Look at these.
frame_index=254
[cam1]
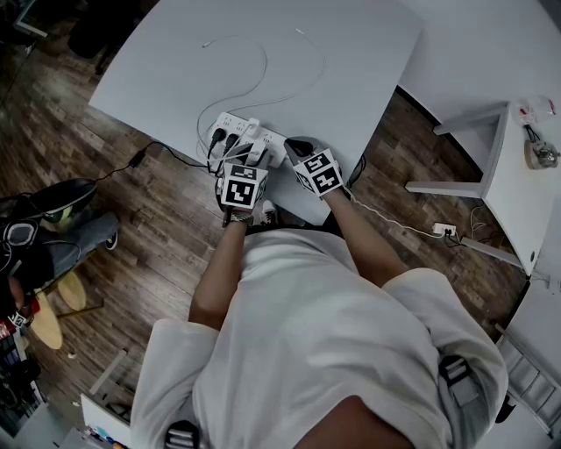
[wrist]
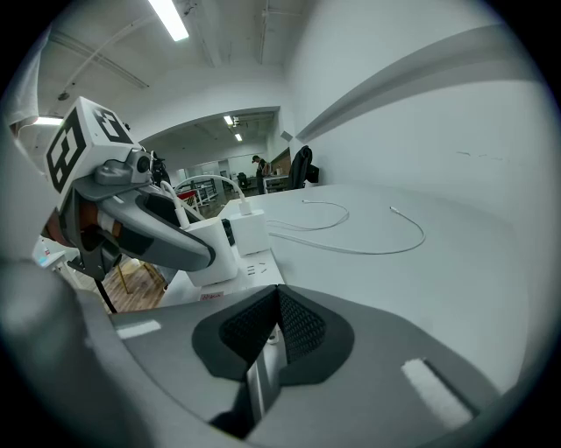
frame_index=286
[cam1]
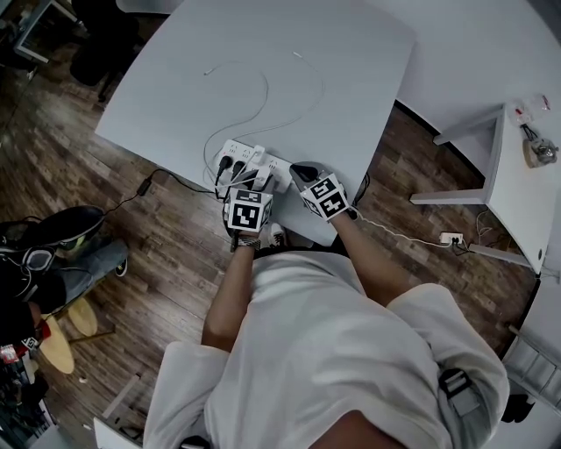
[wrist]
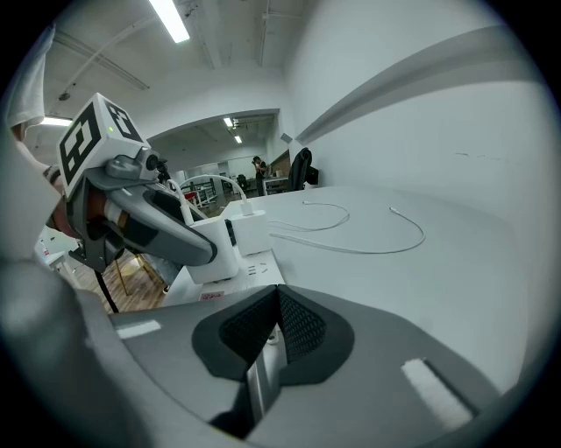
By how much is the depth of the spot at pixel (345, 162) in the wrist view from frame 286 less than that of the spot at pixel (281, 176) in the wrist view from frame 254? 2.972m
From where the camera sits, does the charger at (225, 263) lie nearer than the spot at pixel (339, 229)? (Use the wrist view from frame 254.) yes
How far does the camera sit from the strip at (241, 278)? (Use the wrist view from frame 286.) 0.148m
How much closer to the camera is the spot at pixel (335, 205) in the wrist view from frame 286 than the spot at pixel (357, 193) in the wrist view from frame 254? 0.118m
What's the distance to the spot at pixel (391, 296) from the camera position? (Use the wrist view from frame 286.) 0.111m
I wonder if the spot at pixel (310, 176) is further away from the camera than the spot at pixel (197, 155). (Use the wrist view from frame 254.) no
